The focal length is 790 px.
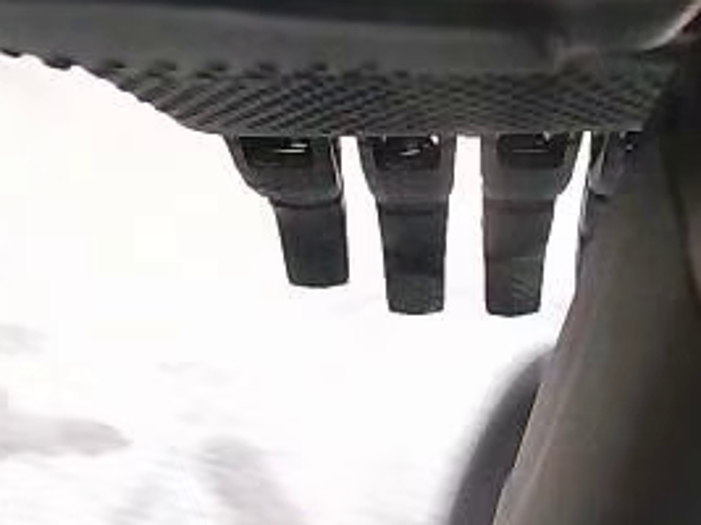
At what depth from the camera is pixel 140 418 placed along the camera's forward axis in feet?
1.880

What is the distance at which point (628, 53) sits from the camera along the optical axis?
2.71 inches

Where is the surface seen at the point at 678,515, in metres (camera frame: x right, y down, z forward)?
(0.024, 0.019, 0.054)

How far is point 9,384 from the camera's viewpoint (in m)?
0.574

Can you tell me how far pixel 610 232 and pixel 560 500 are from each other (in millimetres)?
23

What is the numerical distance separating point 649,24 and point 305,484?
53.4 centimetres

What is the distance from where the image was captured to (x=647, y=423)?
5.4 centimetres

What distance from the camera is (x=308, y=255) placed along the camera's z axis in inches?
6.41

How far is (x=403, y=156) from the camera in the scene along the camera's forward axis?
128 millimetres

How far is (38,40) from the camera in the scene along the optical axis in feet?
0.219

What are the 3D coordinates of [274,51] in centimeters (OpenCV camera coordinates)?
(-0.6, -1.6, 6.6)

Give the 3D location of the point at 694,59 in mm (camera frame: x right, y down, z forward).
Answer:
(25, -15, 56)

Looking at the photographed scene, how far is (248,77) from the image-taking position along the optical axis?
2.98 inches

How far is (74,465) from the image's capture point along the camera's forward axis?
53.8 centimetres
